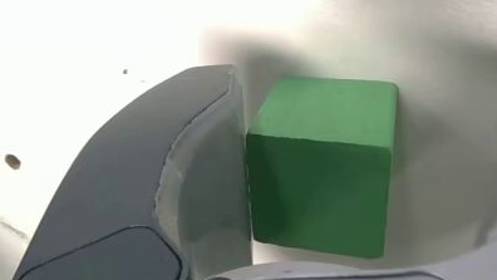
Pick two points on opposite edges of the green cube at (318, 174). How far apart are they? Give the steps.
Real size: about 5.5 cm
Edges: (312, 250), (326, 78)
Apparent size = sqrt((326 - 312)^2 + (250 - 78)^2) = 173 px
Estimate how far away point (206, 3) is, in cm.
16.5
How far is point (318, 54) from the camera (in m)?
0.162
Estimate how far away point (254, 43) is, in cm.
16.7
